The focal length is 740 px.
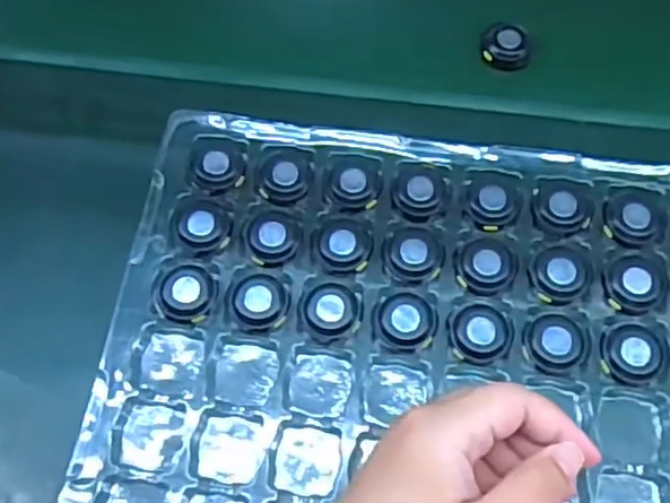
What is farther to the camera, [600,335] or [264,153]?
[264,153]

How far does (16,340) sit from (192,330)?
99mm

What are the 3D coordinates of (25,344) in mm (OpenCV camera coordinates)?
(-163, 49, 391)

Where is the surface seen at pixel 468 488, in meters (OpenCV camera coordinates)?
(0.048, 0.085, 0.266)

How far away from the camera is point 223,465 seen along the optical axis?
357 mm

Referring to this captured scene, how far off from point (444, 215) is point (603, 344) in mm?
103

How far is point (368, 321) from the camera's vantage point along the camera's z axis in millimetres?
370

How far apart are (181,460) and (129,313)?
77 mm

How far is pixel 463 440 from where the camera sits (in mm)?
269

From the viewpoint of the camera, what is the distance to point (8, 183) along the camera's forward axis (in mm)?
413

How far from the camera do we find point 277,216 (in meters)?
0.394

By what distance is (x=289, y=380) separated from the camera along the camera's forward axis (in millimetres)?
365

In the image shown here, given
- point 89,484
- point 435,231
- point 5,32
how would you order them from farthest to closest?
point 5,32 > point 435,231 > point 89,484

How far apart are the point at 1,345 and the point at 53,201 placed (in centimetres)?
8.2

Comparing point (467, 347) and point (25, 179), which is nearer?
point (467, 347)

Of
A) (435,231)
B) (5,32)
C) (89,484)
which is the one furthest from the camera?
(5,32)

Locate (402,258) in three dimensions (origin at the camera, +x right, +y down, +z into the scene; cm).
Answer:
(3.5, 0.3, 38.0)

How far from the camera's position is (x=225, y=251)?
38.7 cm

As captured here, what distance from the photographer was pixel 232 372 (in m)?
0.370

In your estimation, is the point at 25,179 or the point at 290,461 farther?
the point at 25,179

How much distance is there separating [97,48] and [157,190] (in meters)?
0.112

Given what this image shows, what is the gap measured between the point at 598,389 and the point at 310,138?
0.656 ft

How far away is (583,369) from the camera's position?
358mm
